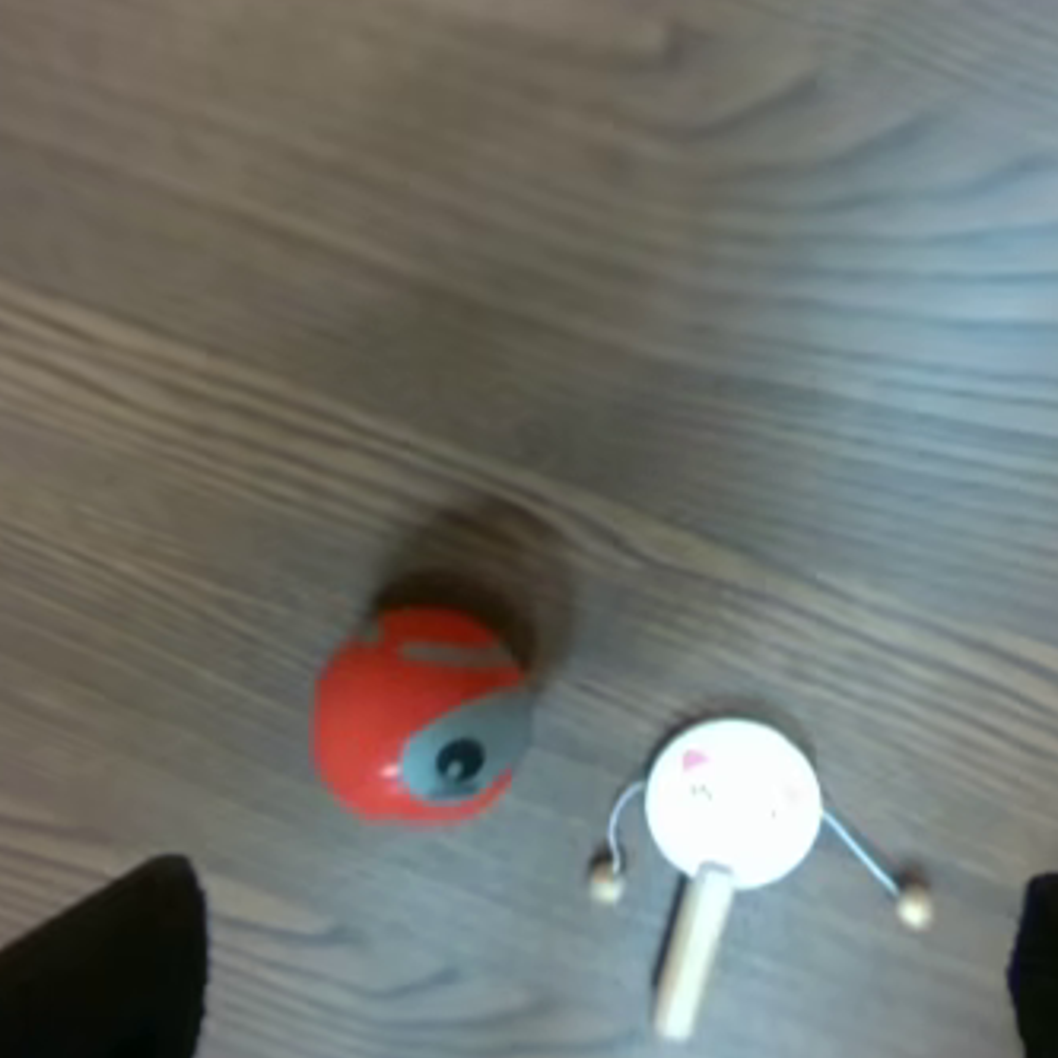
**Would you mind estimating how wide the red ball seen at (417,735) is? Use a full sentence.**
The red ball seen at (417,735) is approximately 5.4 cm in width.

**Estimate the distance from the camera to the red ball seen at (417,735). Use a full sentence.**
From where the picture was taken, the red ball seen at (417,735) is about 25.1 cm away.

